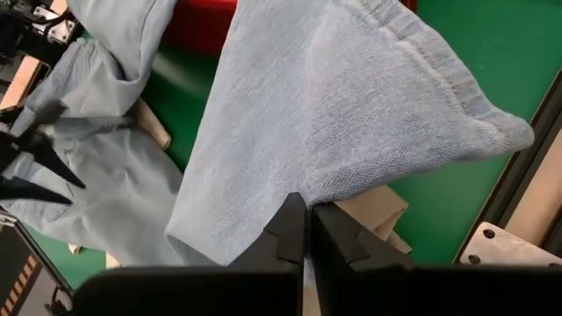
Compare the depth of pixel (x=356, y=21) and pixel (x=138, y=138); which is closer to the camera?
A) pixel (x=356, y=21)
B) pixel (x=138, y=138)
A)
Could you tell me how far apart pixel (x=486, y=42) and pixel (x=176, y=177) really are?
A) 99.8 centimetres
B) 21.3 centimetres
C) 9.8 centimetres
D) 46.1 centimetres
D)
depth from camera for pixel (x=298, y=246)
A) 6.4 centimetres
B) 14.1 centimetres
A)
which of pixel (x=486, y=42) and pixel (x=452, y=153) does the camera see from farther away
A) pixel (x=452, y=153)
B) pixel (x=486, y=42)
B)
